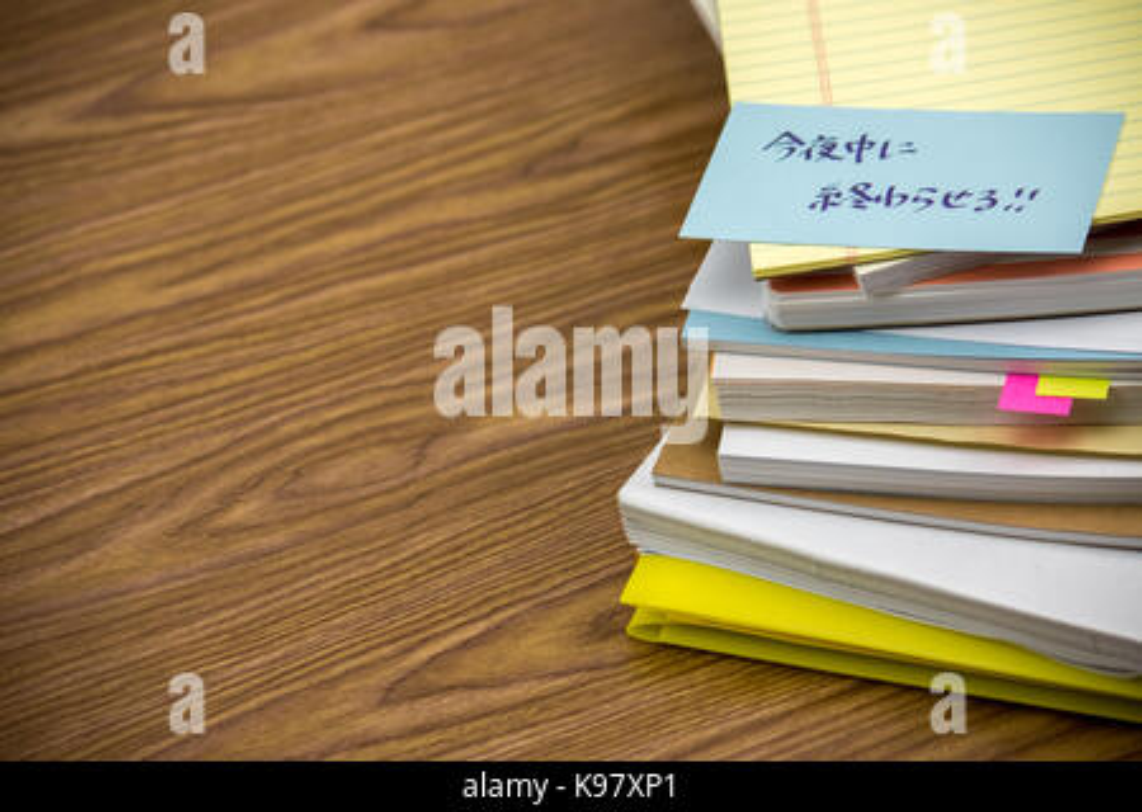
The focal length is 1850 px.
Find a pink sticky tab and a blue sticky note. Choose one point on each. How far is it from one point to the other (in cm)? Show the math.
Pink sticky tab: pixel (1029, 399), depth ~ 56.7 cm
Blue sticky note: pixel (907, 178), depth ~ 58.7 cm
Gap in the image plane ~ 7.8 cm
Depth gap = 58.7 - 56.7 = 2.0 cm
Total distance = sqrt(gap in the image plane**2 + depth gap**2) = sqrt(7.8**2 + 2.0**2) = 8.1 cm
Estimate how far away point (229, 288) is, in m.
0.768
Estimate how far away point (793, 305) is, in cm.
57.7
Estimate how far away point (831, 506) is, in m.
0.586
